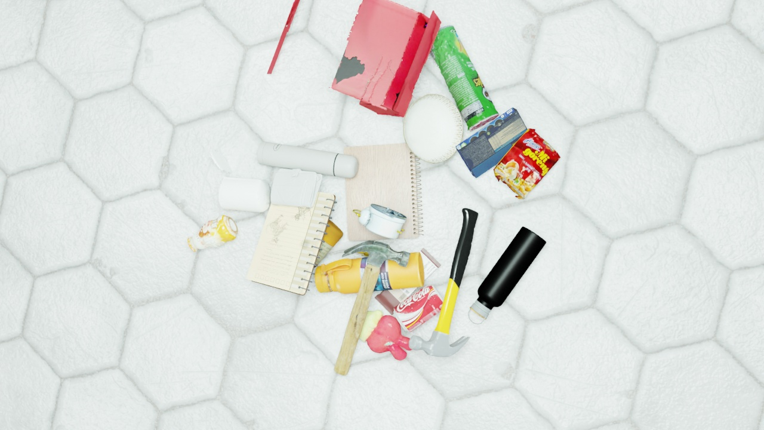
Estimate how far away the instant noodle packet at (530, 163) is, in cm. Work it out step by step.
Opposite edges: (546, 142), (506, 185)
Real span parallel to the image plane ≈ 12.6 cm
Apparent span = √((546 − 506)² + (185 − 142)²) = 59 px
Focal length ≈ 550 px
Depth = focal length × real span / apparent span = 550 × 12.6 / 59 = 117.5 cm
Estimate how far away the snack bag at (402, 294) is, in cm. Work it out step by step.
Opposite edges: (433, 256), (383, 306)
Real span parallel to the image plane ≈ 15.8 cm
Apparent span = √((433 − 383)² + (306 − 256)²) = 71 px
Depth = focal length × real span / apparent span = 550 × 15.8 / 71 = 122.4 cm
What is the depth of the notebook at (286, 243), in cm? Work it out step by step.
Opposite edges: (319, 192), (288, 291)
Real span parallel to the image plane ≈ 22.6 cm
Apparent span = √((319 − 288)² + (291 − 192)²) = 104 px
Depth = focal length × real span / apparent span = 550 × 22.6 / 104 = 119.5 cm
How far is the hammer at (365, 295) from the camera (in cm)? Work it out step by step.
Opposite edges: (405, 251), (337, 373)
Real span parallel to the image plane ≈ 29.7 cm
Apparent span = √((405 − 337)² + (373 − 251)²) = 140 px
Depth = focal length × real span / apparent span = 550 × 29.7 / 140 = 116.7 cm
